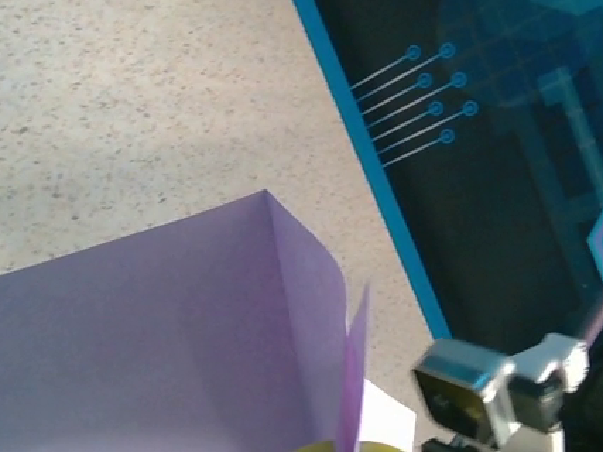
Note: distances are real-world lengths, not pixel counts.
The straight-line distance between point (x=428, y=108) and point (x=147, y=160) is 40.1 centimeters.
Going straight from point (x=71, y=88) to point (x=531, y=37) covers 48.7 centimeters.
The camera is separated from point (x=374, y=448) by 8.2 centimeters.
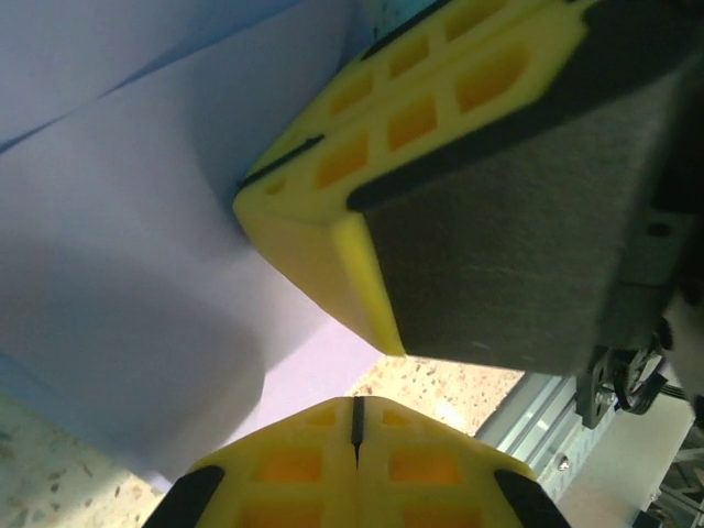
The straight-line distance between point (x=84, y=314) and point (x=603, y=323) is 8.8 centimeters.
Going straight from point (x=557, y=295) to point (x=78, y=496) covers 9.5 centimeters.
The camera is separated from point (x=629, y=400) by 27.0 centimeters.
